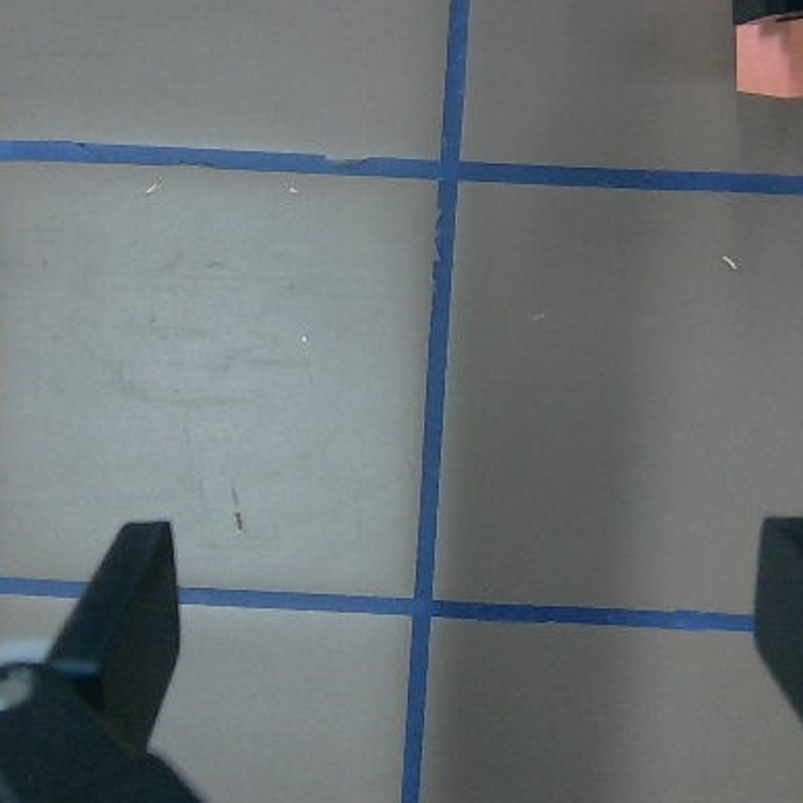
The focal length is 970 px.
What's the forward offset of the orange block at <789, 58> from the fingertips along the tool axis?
29.5 cm

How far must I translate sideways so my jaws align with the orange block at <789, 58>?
right by 15.5 cm

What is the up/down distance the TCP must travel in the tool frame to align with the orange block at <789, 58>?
up by 8.9 cm

